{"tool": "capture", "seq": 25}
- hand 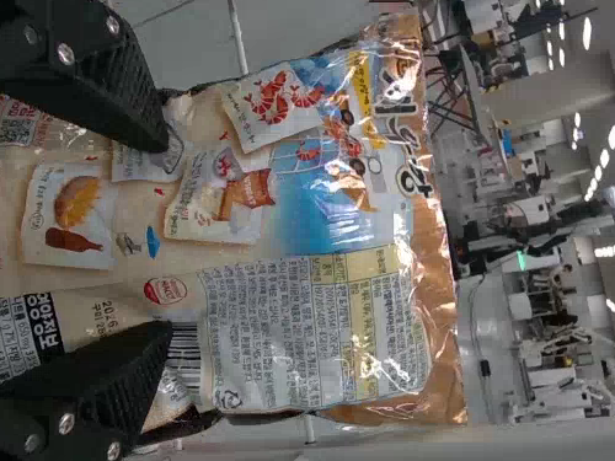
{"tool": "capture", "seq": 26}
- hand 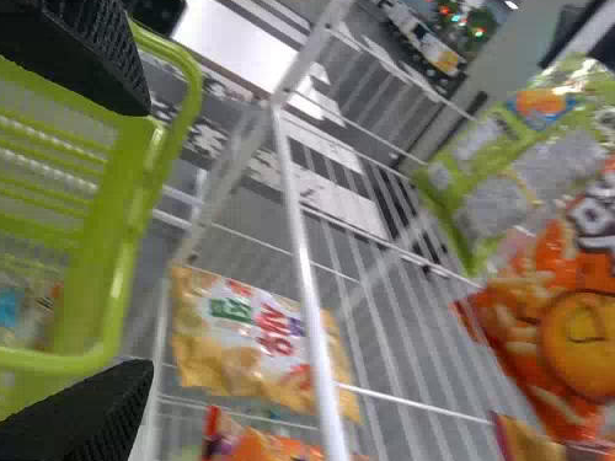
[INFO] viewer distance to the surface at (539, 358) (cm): 33.4
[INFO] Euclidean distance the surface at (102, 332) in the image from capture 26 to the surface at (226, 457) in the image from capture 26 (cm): 20.9
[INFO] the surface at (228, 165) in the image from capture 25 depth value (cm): 16.5
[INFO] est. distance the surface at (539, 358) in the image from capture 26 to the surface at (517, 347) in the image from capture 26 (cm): 1.9
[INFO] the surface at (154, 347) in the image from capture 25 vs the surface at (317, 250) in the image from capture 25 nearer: surface at (154, 347) in the image from capture 25
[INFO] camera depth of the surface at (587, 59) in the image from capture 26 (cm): 48.2
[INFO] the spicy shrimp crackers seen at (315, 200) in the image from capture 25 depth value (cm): 16.7
